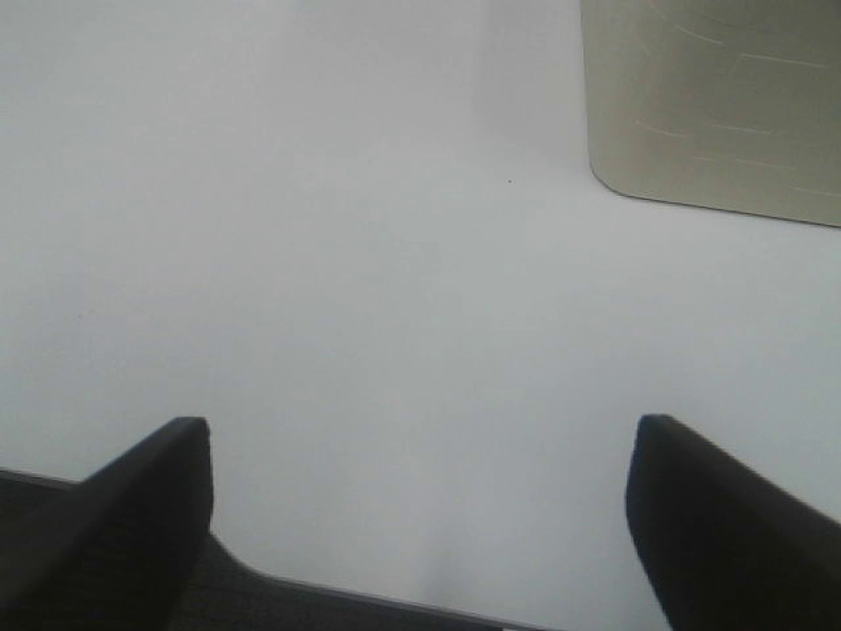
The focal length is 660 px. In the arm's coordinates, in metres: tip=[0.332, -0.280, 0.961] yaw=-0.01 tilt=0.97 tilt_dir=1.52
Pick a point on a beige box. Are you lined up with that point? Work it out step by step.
Beige box: at (710, 104)
Spot straight below the gripper: (382, 625)
Offset right in the image: about 0.166 m
Offset up in the image: about 0.241 m
Image right, in the arm's axes = (cos(yaw), sin(yaw)) = (cos(-0.01), sin(-0.01)) = (1.000, -0.010)
Image up, in the arm's axes = (-sin(yaw), cos(yaw)) = (0.010, 1.000)
Move = offset right * image right + offset up * image up = 0.166 * (1.000, -0.010) + 0.241 * (0.010, 1.000) = (0.168, 0.239) m
New position = tip + move = (0.332, -0.280) + (0.168, 0.239) = (0.500, -0.041) m
Length of the move = sqrt(0.168^2 + 0.239^2) = 0.292 m
Lined up (within 0.02 m)? 0.292 >= 0.02, so no
